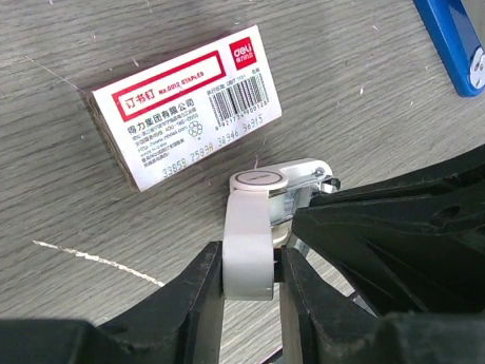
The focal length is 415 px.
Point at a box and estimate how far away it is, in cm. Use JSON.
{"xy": [187, 103], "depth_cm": 14.9}
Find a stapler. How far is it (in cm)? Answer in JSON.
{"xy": [441, 23], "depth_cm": 24.0}
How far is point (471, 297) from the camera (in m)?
0.129
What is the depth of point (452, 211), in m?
0.116
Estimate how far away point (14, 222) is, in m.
0.140
